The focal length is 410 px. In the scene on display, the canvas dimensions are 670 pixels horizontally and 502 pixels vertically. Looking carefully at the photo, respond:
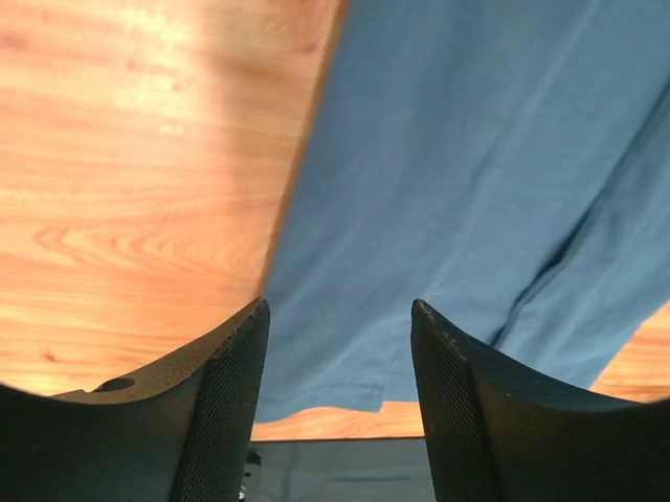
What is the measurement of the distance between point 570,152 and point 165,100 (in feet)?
0.611

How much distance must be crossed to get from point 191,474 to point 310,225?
14.0 cm

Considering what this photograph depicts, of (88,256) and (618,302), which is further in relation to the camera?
(618,302)

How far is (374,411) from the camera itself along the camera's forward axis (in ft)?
0.941

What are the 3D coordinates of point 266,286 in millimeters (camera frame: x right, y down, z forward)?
(-40, 17, 219)

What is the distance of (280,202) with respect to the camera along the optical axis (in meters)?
0.193

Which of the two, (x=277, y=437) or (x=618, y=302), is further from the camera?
(x=277, y=437)

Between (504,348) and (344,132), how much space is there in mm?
196

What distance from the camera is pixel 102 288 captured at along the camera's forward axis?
20.3cm

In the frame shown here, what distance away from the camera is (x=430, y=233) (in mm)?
213

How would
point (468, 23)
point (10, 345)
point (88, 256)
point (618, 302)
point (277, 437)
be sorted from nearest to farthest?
point (468, 23)
point (88, 256)
point (10, 345)
point (618, 302)
point (277, 437)

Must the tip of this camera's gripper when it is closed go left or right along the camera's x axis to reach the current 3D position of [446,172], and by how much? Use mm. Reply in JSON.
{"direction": "right", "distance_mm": 50}

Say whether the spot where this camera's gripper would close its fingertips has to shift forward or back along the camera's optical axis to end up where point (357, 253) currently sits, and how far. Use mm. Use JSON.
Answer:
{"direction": "forward", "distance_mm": 63}

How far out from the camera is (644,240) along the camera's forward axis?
248 mm

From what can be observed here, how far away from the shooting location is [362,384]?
0.880 ft

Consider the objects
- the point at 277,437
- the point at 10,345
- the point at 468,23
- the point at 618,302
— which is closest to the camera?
the point at 468,23

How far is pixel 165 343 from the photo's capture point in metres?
0.233

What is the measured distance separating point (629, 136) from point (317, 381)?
8.64 inches

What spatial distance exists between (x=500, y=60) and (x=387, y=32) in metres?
0.047

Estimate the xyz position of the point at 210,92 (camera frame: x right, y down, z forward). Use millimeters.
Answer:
(-52, -64, 160)

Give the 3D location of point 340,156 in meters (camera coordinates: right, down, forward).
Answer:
(-0.001, -0.044, 0.184)

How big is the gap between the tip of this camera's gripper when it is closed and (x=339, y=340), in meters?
0.099

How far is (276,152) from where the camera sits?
179mm

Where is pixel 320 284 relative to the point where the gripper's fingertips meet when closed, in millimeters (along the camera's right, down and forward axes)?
(-10, -4, 69)

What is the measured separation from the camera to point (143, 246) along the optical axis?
0.635 feet

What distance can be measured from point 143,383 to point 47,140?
13.6cm

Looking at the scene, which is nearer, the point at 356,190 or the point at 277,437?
the point at 356,190
